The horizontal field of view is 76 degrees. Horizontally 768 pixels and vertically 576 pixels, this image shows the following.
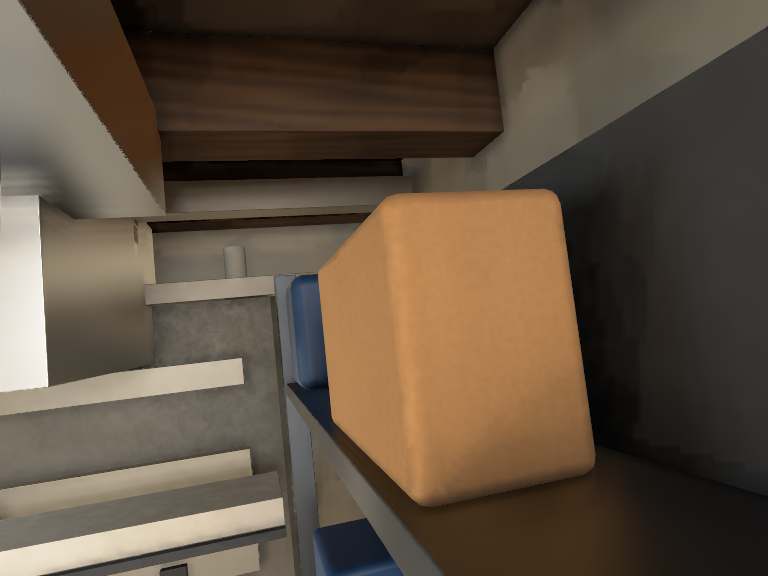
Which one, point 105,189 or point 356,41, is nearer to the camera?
point 105,189

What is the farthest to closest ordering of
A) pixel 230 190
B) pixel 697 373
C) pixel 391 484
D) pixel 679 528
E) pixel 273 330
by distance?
pixel 273 330 → pixel 230 190 → pixel 391 484 → pixel 697 373 → pixel 679 528

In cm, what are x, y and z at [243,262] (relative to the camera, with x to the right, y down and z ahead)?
(-46.3, -8.4, 162.2)

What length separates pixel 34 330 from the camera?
0.703m

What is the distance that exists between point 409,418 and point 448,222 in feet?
0.371

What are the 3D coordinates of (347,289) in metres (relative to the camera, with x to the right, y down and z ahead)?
(-0.029, 0.001, 0.395)

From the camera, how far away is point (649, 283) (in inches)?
11.88

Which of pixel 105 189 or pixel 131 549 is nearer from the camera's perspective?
pixel 105 189

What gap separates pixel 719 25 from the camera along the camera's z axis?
0.587 metres

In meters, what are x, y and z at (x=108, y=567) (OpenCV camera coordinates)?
(-0.553, 0.561, 0.987)

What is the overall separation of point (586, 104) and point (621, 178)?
58.5 cm

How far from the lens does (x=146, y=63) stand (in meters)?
0.897

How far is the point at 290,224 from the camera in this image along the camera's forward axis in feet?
5.700

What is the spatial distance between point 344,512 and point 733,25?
5.456 feet

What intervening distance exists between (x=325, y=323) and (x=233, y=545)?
77.6cm

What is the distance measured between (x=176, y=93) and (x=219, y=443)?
3.350ft

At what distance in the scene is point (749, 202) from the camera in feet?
0.782

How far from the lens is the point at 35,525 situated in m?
1.096

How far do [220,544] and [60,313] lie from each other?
59.7 cm

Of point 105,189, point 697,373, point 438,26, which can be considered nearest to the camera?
point 697,373

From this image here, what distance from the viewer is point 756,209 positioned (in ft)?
0.772

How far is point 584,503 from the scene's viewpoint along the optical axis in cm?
25.7

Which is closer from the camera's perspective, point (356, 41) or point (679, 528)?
point (679, 528)
